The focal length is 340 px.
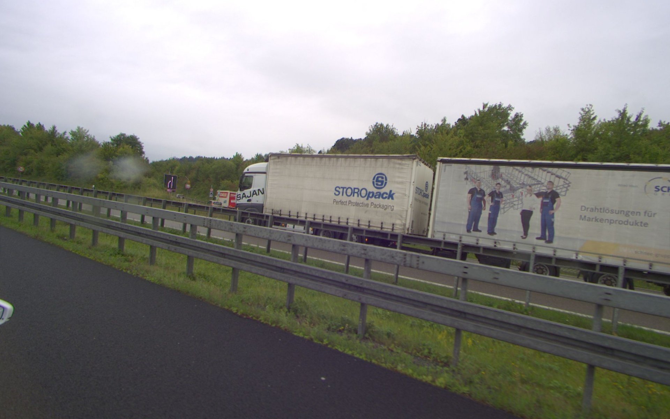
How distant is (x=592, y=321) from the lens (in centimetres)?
633

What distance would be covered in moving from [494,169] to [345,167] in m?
6.13

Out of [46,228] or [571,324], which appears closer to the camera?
[571,324]

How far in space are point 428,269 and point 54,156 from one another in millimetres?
74596

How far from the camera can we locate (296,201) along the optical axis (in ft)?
54.7

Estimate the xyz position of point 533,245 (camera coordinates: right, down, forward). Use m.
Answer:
(6.57, 0.85, 11.52)

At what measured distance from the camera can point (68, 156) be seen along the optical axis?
49.2m

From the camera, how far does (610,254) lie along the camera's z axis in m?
10.5

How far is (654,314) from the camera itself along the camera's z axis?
320 cm

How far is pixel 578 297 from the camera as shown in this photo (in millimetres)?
3473

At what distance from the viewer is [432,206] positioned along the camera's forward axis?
47.2 ft

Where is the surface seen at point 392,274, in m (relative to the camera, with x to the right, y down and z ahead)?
(1.43, 1.37, 8.79)

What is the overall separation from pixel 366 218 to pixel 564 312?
28.6 feet

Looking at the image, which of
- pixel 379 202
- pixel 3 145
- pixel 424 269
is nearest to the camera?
pixel 424 269

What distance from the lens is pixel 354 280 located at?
26.3 ft

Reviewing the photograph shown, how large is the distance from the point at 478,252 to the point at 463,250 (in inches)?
11.5

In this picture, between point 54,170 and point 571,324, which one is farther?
point 54,170

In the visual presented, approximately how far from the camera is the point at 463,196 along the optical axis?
12755mm

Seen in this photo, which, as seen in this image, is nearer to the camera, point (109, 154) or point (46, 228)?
point (46, 228)

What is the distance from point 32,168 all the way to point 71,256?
67.2m

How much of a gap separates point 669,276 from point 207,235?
12857 mm

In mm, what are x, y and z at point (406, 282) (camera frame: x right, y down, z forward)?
(1667, 1448, 8186)

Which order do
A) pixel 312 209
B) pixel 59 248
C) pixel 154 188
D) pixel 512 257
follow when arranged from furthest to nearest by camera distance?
1. pixel 154 188
2. pixel 312 209
3. pixel 59 248
4. pixel 512 257
